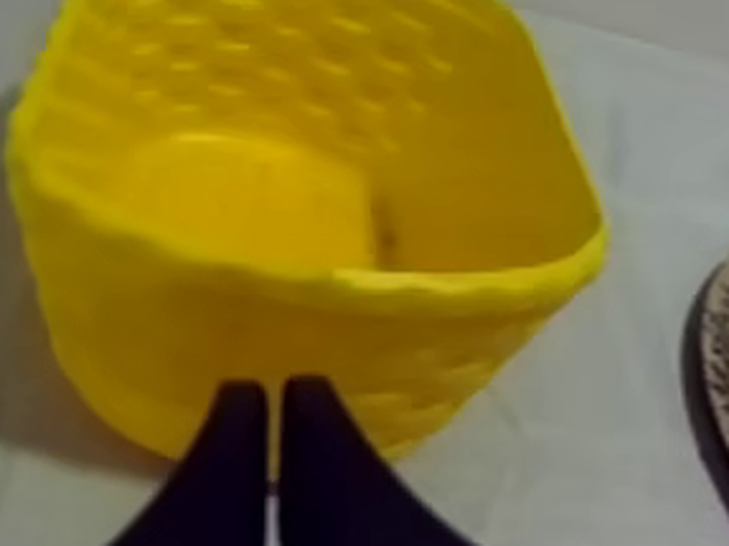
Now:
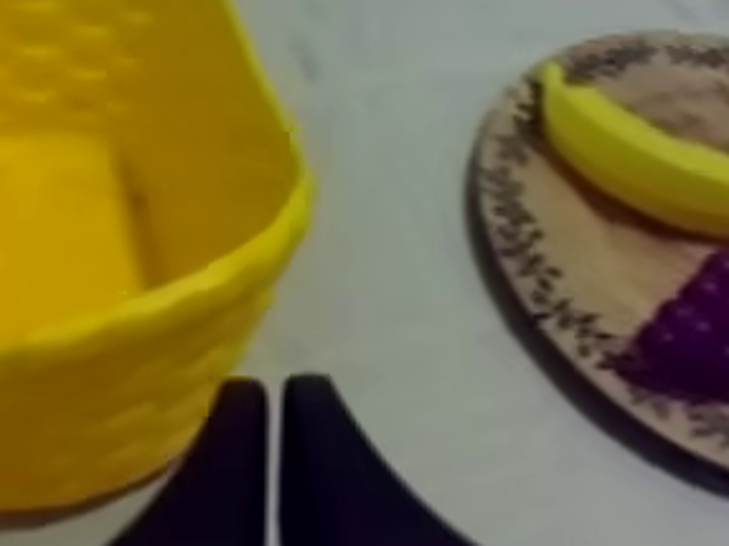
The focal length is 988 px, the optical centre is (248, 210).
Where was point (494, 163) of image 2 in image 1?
[718, 308]
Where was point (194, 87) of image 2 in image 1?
[485, 140]
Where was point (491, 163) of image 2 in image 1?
[715, 307]
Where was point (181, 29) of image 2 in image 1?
[485, 85]
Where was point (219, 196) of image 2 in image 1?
[490, 241]
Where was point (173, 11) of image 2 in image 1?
[481, 68]
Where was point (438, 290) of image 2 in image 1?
[645, 404]
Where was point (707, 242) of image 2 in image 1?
out of view
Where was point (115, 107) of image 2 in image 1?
[389, 146]
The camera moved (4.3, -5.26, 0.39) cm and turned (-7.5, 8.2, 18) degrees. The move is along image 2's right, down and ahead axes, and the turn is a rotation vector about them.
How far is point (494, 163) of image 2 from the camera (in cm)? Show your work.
Same point in image 1: (718, 308)
Lens distortion: too large to triangulate
Estimated depth ≈ 47.3 cm
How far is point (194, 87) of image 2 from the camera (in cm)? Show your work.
Same point in image 1: (485, 140)
Lens distortion: small
With the camera's turn undone = (485, 140) rotated by (7.5, -8.2, -18) degrees = (292, -36)
Parallax in y = -36 - 87 = -123 px
Pixels from centre = -36 - 210 = -246 px
Depth = (focal length · move down - pixels from centre · move ahead) / parallax = (988 · (-5.26) - (-246) · 0.39) / (-123) = (-5196.88 - (-95.94)) / (-123) = -5100.94 / (-123) = 41.5 cm
